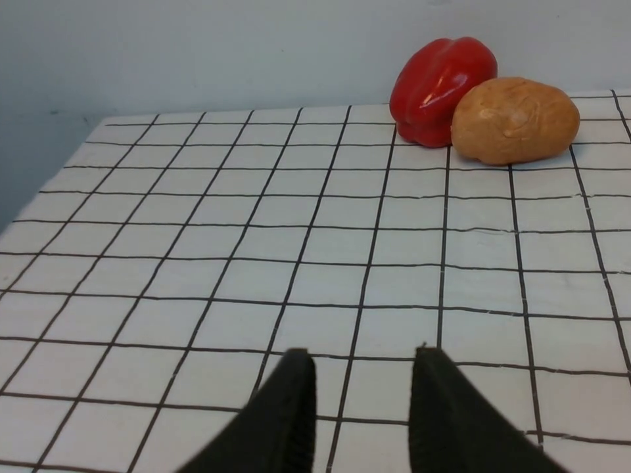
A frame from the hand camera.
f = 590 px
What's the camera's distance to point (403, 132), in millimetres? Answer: 492mm
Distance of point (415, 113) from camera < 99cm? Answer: yep
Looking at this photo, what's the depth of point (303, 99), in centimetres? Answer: 57.2cm
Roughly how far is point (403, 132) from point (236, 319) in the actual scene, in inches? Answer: 8.9in
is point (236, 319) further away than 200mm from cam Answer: yep
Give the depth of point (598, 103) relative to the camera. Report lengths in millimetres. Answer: 519mm
